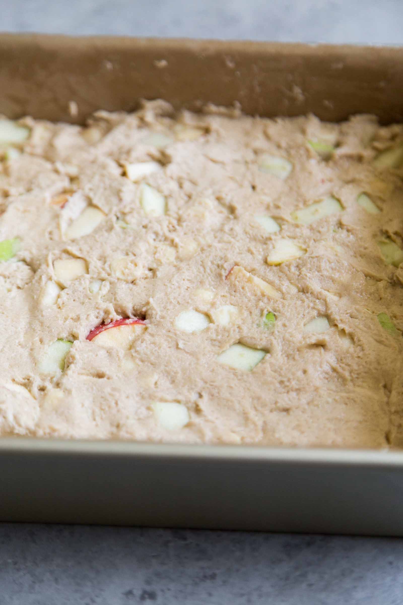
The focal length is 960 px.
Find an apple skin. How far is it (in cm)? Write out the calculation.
Position in the image: (113, 325)
Endpoints: (86, 337), (142, 319)
Apparent span = sqrt((142 - 86)^2 + (337 - 319)^2) = 59 px
True span: about 2.2 cm
Distance from the camera = focal length * true span / apparent span = 960 * 2.2 / 59 = 35.8 cm
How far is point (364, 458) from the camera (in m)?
0.297
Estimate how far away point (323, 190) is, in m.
0.410
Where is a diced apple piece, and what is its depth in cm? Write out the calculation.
Position in the image: (118, 333)
Endpoints: (87, 339), (145, 328)
Apparent span = sqrt((145 - 87)^2 + (339 - 328)^2) = 59 px
True span: about 2.2 cm
Distance from the camera = focal length * true span / apparent span = 960 * 2.2 / 59 = 35.8 cm
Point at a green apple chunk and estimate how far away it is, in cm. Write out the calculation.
Position in the image: (317, 211)
Endpoints: (292, 219), (340, 203)
Apparent span = sqrt((340 - 292)^2 + (219 - 203)^2) = 51 px
True span: about 2.1 cm
Distance from the camera = focal length * true span / apparent span = 960 * 2.1 / 51 = 39.5 cm
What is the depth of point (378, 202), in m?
0.406
